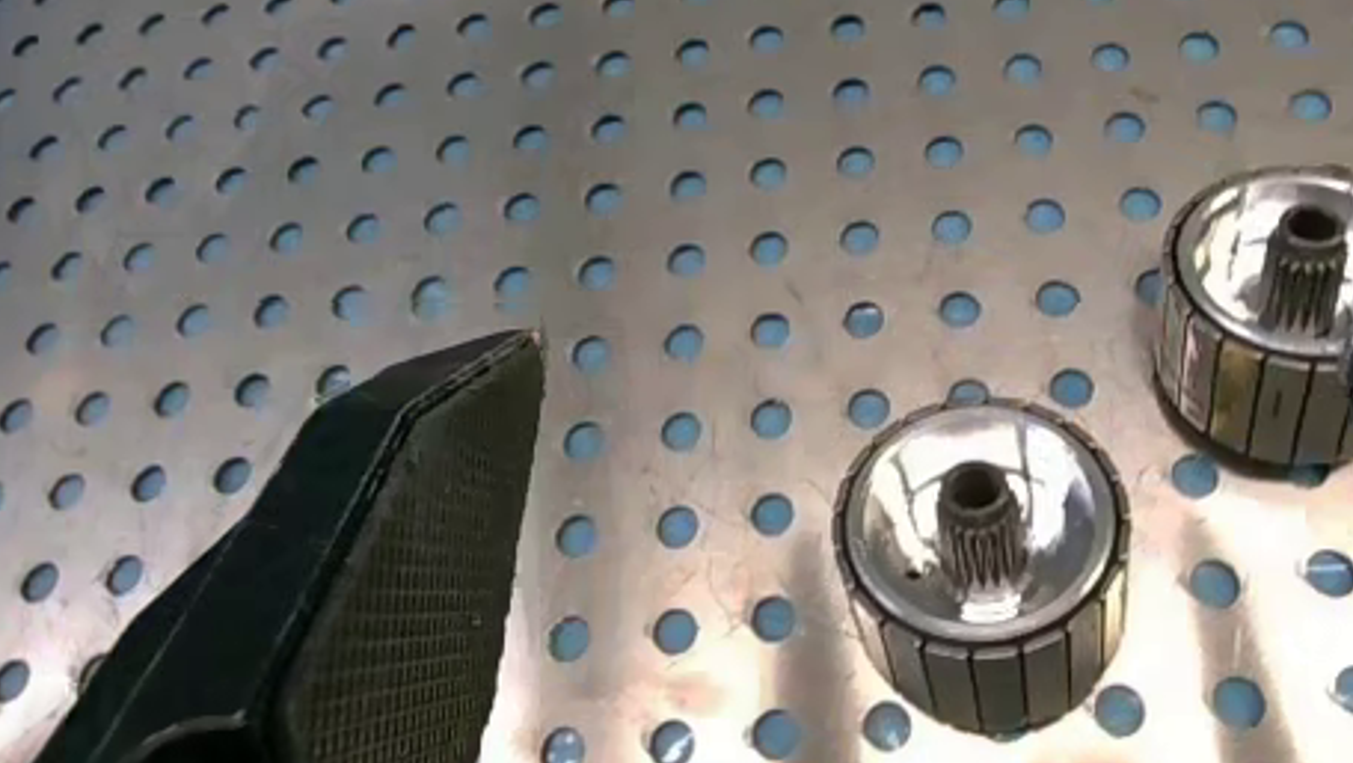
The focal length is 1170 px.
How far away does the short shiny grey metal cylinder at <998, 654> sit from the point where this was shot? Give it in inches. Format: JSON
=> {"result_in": 5.5}
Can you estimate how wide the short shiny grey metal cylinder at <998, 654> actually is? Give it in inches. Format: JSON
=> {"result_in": 1.4}
